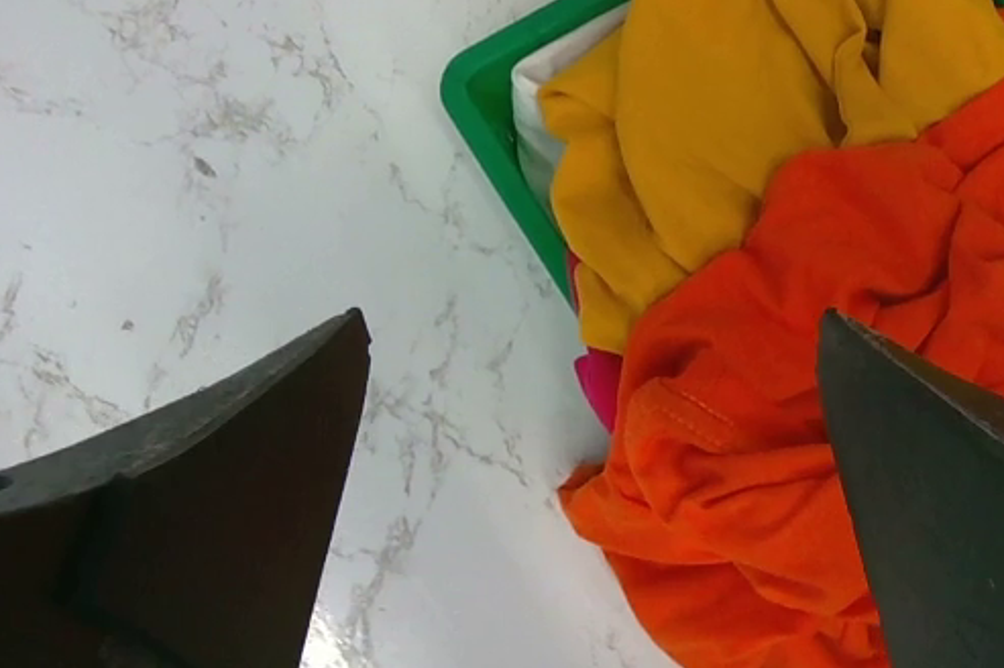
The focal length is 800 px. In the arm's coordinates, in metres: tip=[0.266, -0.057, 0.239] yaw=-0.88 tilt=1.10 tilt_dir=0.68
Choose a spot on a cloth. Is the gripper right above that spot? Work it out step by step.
Cloth: at (776, 37)
Spot straight below the gripper: (584, 372)
Gap right in the image ≈ 0.077 m
Gap up in the image ≈ 0.129 m
Image right, in the arm's axes = (cos(yaw), sin(yaw)) = (cos(-0.88), sin(-0.88)) = (0.637, -0.771)
Image up, in the arm's axes = (-sin(yaw), cos(yaw)) = (0.771, 0.637)
Move = gap right × image right + gap up × image up = 0.077 × (0.637, -0.771) + 0.129 × (0.771, 0.637) = (0.149, 0.023) m
Target = tip + move = (0.266, -0.057) + (0.149, 0.023) = (0.415, -0.034) m
Distance to move = √(0.149² + 0.023²) = 0.151 m
Lined up (within 0.02 m)? 0.151 ≥ 0.02, so no
